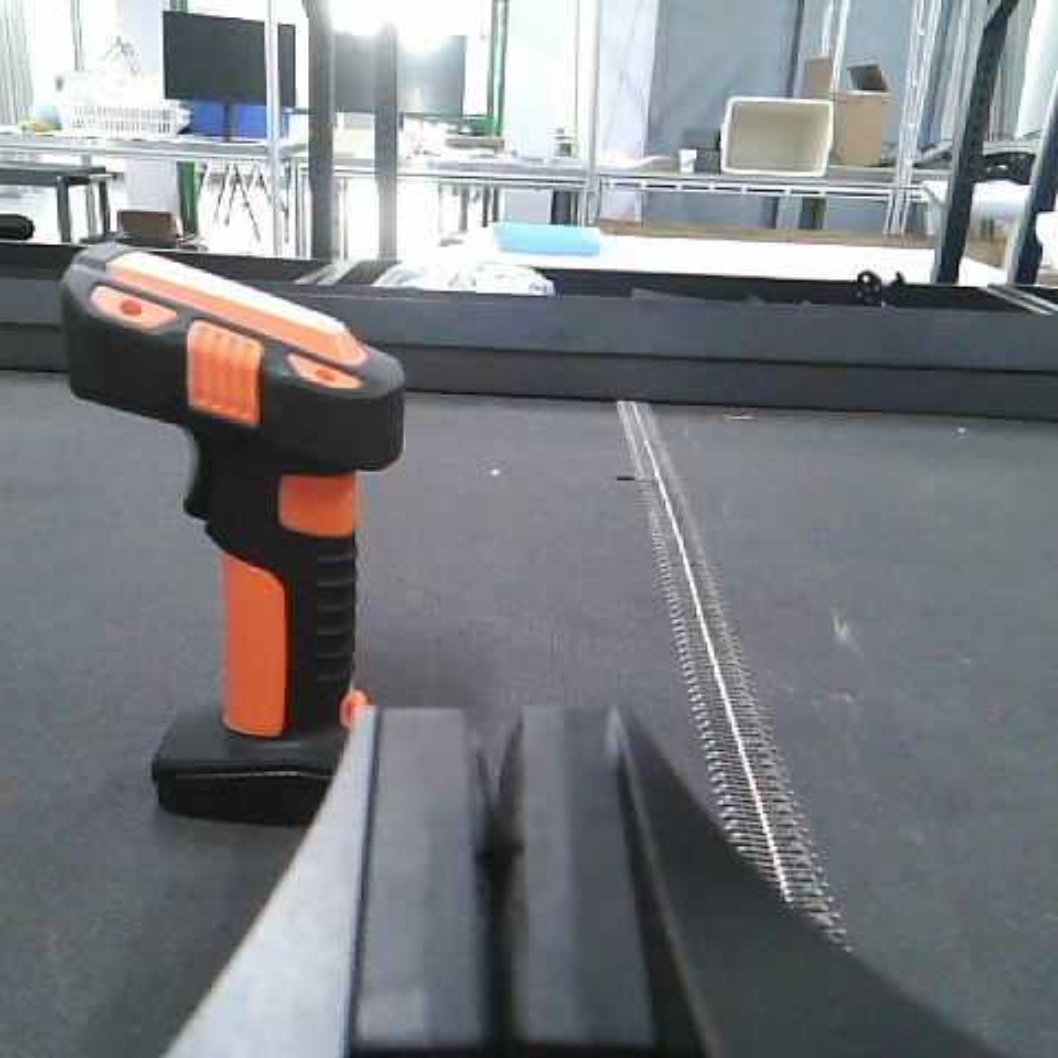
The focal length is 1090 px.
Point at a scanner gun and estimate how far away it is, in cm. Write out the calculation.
Location: (263, 530)
Opposite edges: (232, 283), (232, 818)
Size in the image = 818 - 283 = 535 px
Actual size ≈ 17.8 cm
Depth = focal length × actual size / size in the image = 1090 × 17.8 / 535 = 36.3 cm
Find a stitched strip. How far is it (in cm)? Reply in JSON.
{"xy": [704, 596], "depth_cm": 56.2}
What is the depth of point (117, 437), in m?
0.78
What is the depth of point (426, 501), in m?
0.68
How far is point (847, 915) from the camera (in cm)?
34.1
